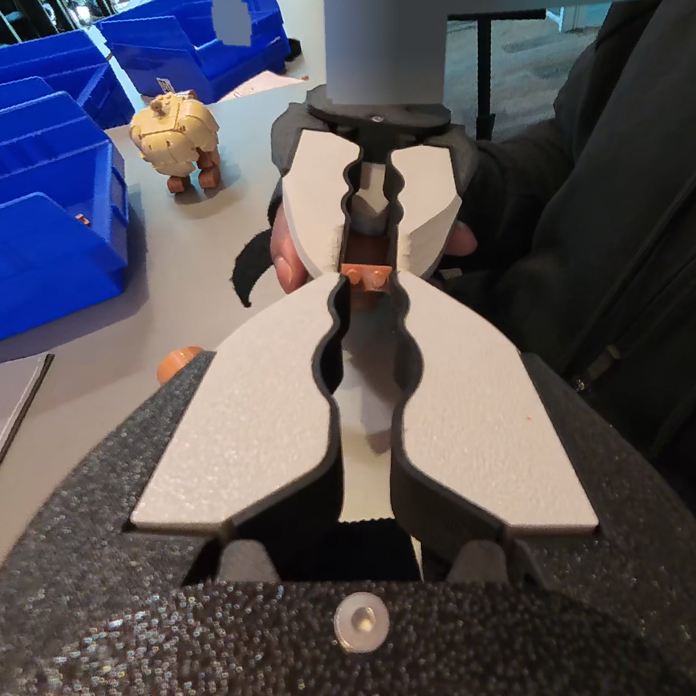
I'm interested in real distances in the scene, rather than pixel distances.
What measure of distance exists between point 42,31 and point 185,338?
1.484 metres

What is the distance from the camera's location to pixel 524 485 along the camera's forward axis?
68 mm

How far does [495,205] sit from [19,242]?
1.086ft

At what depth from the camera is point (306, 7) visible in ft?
3.790

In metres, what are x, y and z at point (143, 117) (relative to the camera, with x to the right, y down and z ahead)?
(-0.189, -0.217, 0.417)

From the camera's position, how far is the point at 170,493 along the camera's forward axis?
6.9cm

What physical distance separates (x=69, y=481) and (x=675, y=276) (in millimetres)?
219

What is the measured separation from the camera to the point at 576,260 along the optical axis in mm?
249

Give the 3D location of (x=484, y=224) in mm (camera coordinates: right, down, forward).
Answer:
(103, -92, 323)

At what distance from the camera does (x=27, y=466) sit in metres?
0.288

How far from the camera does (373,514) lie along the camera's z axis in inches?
8.85

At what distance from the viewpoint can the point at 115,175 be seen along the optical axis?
425 millimetres

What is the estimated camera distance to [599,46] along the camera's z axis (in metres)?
0.279

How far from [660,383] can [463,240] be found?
0.108 metres

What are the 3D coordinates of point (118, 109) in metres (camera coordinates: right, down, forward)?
(-0.370, -0.392, 0.729)

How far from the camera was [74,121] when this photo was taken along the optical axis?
436 millimetres

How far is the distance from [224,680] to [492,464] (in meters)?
0.045
